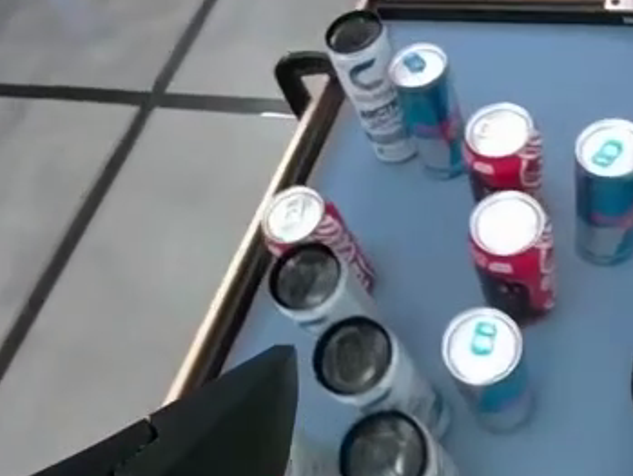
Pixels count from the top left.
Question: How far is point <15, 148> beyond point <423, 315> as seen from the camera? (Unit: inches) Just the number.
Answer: 70.9

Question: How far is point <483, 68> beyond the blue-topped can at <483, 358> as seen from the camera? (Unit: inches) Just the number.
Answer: 12.1

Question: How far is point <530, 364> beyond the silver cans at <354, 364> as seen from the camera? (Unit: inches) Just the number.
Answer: 4.2

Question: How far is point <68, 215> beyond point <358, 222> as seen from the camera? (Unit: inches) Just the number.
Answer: 56.1

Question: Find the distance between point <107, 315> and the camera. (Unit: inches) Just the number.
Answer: 69.4

